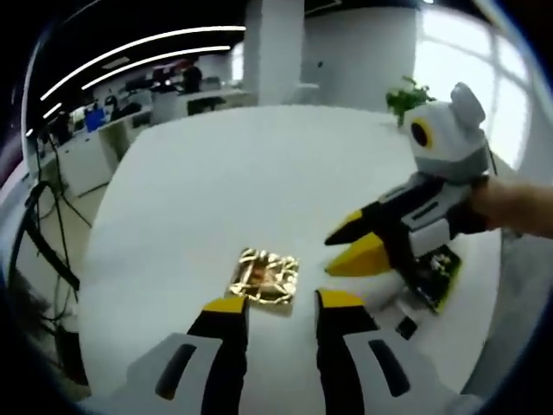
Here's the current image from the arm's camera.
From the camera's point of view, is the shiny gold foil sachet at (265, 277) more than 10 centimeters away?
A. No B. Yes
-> B.
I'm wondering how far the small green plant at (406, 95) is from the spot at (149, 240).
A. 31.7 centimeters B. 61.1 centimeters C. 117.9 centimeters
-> C.
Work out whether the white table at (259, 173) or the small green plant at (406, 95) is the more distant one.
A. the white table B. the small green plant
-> B.
